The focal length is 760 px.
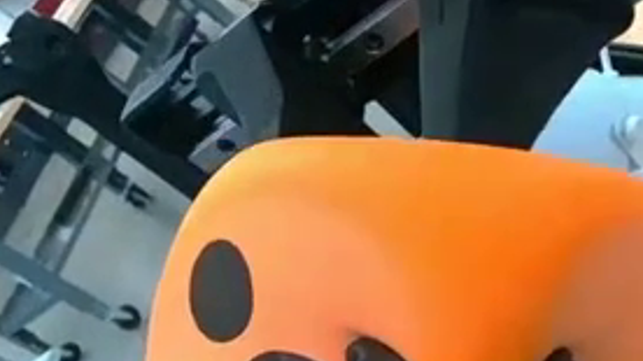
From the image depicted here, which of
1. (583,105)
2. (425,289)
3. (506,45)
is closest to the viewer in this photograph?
(425,289)

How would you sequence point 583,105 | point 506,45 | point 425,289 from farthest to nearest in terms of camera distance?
1. point 583,105
2. point 506,45
3. point 425,289

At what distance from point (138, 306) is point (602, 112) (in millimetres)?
3661

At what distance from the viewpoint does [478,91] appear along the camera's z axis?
0.554ft

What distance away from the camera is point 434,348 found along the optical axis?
92mm

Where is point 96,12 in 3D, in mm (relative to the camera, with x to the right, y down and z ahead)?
(-1330, -995, 4825)

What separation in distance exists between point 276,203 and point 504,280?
0.136ft

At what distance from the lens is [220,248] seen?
0.134 meters

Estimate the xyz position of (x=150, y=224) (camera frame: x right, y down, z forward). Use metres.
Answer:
(-0.929, 0.251, 4.300)

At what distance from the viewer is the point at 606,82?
52.3 centimetres

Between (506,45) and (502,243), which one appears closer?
(502,243)

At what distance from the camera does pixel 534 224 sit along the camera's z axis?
0.327 ft

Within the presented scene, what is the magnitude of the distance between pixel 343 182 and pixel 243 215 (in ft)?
0.076

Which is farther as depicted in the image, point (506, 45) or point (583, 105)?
point (583, 105)

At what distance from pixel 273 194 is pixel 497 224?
3.8 centimetres

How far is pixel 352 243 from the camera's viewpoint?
10.8 centimetres

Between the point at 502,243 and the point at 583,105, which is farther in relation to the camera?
the point at 583,105

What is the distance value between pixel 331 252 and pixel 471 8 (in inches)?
3.13

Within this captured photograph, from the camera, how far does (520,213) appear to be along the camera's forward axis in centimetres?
10.1

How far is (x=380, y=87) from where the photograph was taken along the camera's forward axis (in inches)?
9.19

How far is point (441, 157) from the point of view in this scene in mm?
108

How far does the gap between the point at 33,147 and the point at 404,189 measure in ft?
14.198

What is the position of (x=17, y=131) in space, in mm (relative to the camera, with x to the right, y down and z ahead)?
(-1560, -243, 4151)
